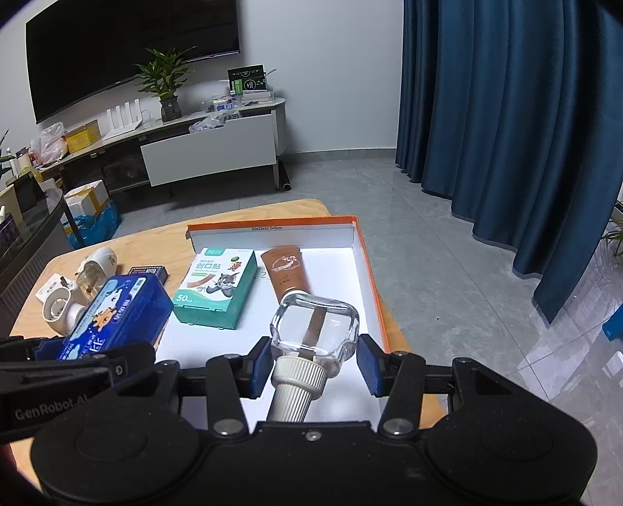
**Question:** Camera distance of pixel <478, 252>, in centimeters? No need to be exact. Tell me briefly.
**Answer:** From the lens, pixel <478, 252> is about 98 cm away.

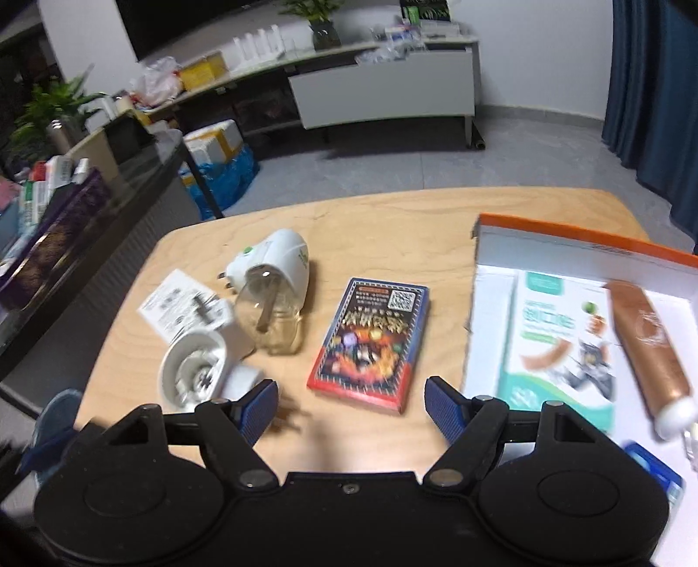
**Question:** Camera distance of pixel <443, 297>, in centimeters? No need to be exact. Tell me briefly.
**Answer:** From the lens, pixel <443, 297> is about 23 cm away.

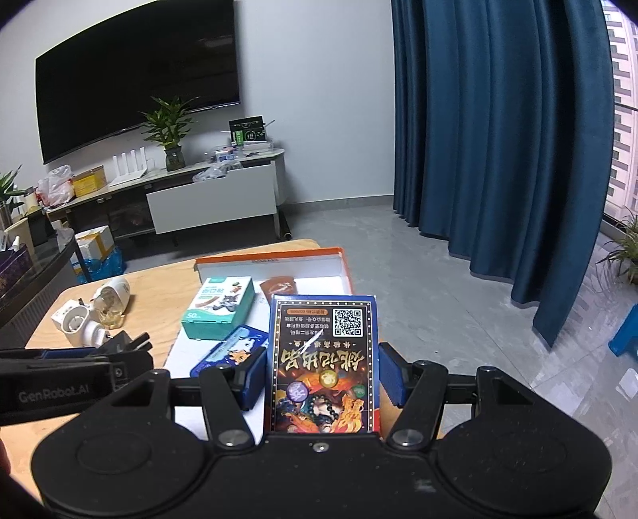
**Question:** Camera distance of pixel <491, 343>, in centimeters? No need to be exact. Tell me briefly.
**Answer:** From the lens, pixel <491, 343> is about 80 cm away.

